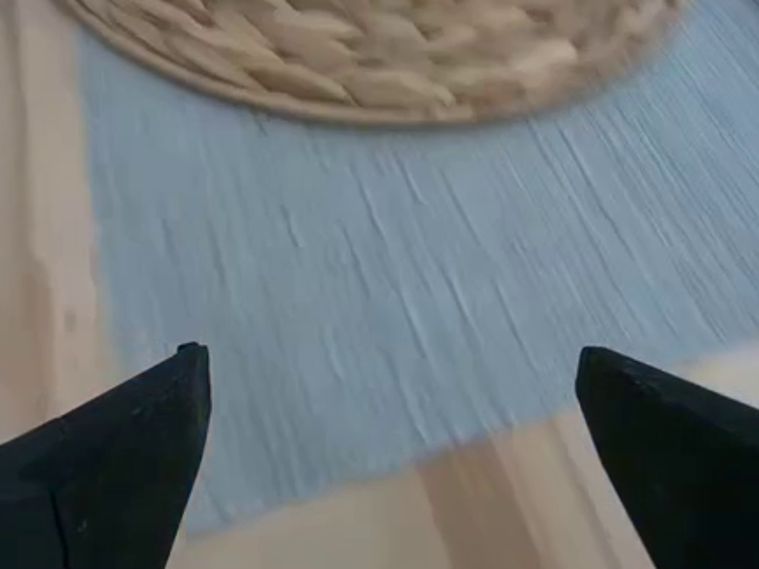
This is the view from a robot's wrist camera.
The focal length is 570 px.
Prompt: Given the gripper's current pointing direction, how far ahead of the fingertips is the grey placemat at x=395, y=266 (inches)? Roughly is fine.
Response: 4

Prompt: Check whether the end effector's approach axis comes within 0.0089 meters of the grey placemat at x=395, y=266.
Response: no

